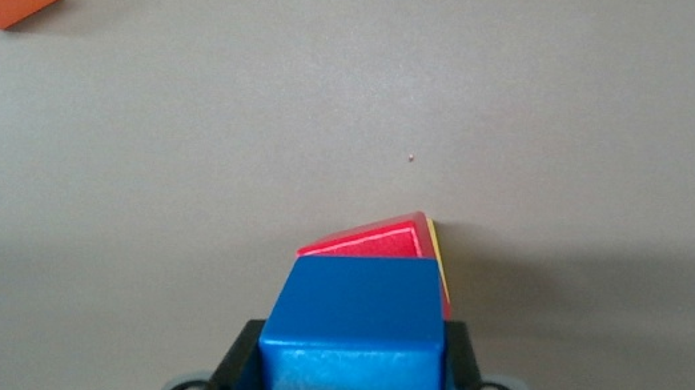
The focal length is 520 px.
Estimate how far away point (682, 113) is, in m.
0.270
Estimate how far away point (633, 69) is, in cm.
27.3
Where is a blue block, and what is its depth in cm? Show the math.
Pixel: (353, 333)
Endpoints: (263, 366), (441, 371)
Span in pixels = sqrt((441 - 263)^2 + (371 - 366)^2) = 178 px
Real span: about 4.5 cm
Distance = focal length * real span / span in pixels = 520 * 4.5 / 178 = 13.1 cm
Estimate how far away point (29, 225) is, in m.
0.322
